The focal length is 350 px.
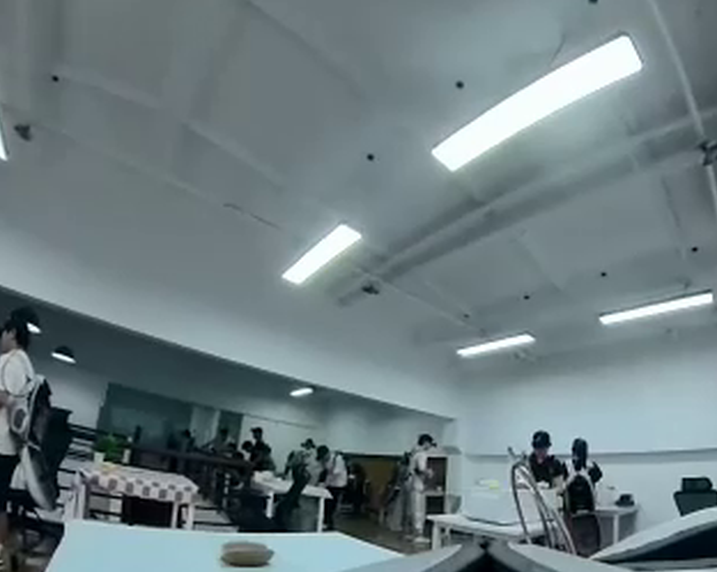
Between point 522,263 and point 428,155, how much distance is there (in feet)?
5.40

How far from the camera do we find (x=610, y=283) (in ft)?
10.84

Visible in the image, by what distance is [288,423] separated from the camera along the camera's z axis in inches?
231.04

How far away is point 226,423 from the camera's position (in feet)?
19.52

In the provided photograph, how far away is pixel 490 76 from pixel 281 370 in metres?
3.86

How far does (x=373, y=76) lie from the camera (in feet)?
8.28

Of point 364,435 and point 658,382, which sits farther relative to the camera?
point 364,435

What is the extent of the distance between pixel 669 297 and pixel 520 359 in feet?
8.68

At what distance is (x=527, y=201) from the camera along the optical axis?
288.6cm

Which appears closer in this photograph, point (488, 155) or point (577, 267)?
point (488, 155)

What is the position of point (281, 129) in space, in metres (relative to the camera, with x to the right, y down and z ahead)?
(-0.700, -1.353, 3.155)

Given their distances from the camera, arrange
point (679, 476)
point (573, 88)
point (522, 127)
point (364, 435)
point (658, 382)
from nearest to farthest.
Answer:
point (573, 88)
point (522, 127)
point (679, 476)
point (658, 382)
point (364, 435)

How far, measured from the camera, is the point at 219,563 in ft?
2.94

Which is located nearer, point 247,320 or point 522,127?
point 522,127

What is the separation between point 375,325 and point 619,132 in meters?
4.18

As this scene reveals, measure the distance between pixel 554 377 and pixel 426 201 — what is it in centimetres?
330.8

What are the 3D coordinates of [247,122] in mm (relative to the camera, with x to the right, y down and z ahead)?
(-1008, -1428, 3163)

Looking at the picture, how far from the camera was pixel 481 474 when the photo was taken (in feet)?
16.09

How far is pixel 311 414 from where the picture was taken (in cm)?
604.0

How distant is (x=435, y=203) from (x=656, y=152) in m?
1.99

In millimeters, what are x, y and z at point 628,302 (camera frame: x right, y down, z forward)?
(2917, 33, 3093)

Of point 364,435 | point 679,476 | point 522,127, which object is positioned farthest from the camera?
point 364,435

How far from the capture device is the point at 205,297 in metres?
4.30
